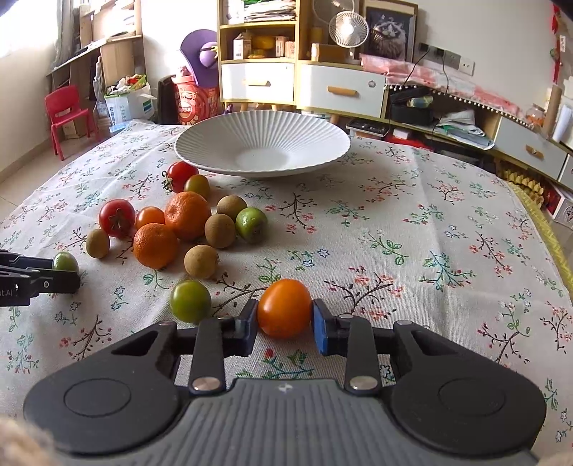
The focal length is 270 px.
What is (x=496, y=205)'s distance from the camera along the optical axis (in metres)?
0.265

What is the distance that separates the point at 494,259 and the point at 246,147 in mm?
321

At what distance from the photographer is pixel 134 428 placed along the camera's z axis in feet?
0.119

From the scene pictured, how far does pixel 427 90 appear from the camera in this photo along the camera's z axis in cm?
81.9

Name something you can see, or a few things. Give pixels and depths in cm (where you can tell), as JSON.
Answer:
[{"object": "drawer cabinet", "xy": [301, 85], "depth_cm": 98.6}, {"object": "green fruit", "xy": [65, 261], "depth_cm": 17.0}, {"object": "small green tomato", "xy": [189, 301], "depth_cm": 15.2}, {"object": "red chair", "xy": [68, 114]}, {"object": "fan", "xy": [348, 28], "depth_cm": 84.4}, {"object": "white ribbed bowl", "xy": [261, 144], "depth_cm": 34.4}]

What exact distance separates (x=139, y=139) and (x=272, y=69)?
0.813 m

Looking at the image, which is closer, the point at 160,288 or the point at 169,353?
the point at 169,353

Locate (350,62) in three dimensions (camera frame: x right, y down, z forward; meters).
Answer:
(0.287, -0.786, 0.937)

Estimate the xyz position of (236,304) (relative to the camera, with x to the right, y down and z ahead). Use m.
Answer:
(-0.031, 0.039, 0.169)

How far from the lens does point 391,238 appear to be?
0.216 meters

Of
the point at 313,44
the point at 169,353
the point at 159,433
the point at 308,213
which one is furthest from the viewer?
the point at 313,44

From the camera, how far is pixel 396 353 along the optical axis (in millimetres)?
77

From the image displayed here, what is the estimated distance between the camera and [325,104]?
3.328ft

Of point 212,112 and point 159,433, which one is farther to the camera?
point 212,112

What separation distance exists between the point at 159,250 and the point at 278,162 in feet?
0.612

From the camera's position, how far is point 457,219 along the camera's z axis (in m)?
0.237

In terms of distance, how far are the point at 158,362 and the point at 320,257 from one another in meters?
0.155

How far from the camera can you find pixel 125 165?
1.102ft
